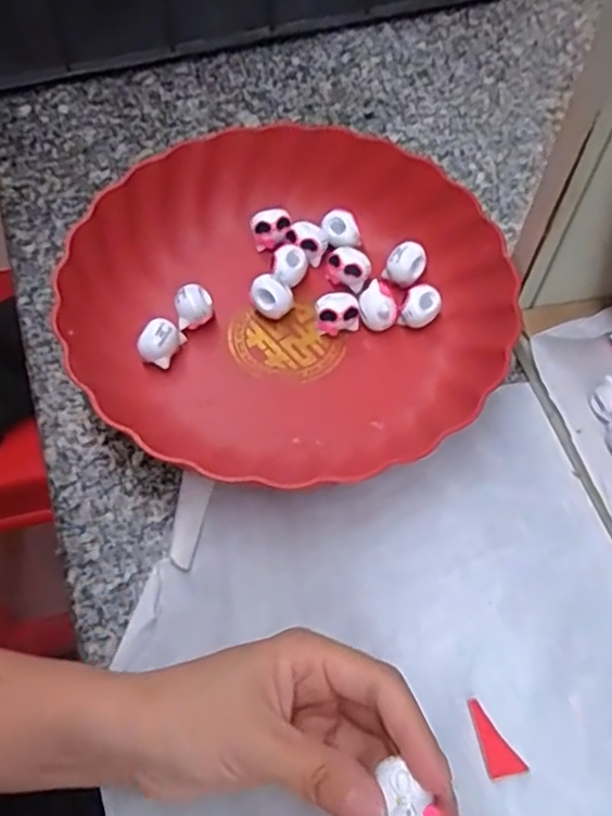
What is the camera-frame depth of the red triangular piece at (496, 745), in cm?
29.7
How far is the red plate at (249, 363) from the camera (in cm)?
38.3
